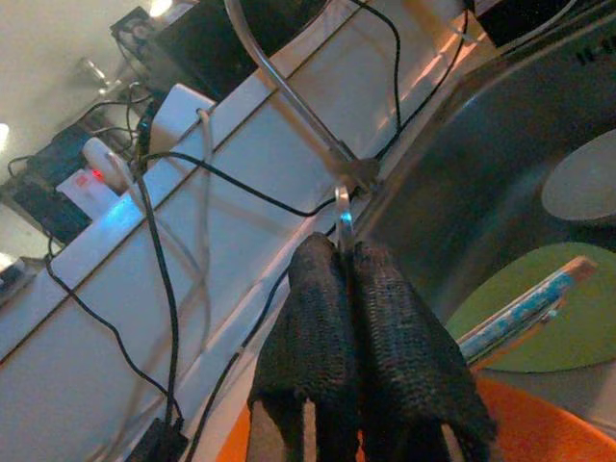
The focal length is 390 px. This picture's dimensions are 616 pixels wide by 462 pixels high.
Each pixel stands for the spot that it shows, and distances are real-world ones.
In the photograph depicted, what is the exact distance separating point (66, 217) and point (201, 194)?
16.1 centimetres

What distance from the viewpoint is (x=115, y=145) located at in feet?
1.693

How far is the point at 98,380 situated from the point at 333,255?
17.14 inches

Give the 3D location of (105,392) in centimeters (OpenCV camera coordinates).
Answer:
(-22.3, 17.5, 42.6)

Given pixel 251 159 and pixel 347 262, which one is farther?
pixel 251 159

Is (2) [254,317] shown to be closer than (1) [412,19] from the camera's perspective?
Yes

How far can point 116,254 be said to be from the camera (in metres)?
0.438

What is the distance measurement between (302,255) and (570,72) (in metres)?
0.567

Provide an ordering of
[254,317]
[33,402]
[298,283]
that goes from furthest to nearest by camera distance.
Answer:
[254,317] > [33,402] > [298,283]

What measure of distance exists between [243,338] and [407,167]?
1.052 feet

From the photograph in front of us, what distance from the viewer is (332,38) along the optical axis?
0.612 m

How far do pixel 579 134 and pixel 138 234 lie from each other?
59.1cm

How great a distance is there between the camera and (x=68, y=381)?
0.411 metres

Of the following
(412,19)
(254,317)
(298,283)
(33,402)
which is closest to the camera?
(298,283)

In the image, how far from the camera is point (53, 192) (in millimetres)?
467

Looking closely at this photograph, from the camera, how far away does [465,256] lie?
0.552 metres

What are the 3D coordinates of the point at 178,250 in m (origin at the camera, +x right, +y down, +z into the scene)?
(-0.159, 0.022, 0.473)

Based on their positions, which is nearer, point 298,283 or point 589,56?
point 298,283

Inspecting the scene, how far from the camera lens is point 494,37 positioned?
59.3 cm

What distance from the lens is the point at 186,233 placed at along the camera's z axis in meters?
0.479

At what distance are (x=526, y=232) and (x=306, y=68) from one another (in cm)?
39.1

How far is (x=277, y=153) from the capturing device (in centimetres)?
54.6

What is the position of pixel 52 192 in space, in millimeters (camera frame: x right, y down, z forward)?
(-308, -49, 467)
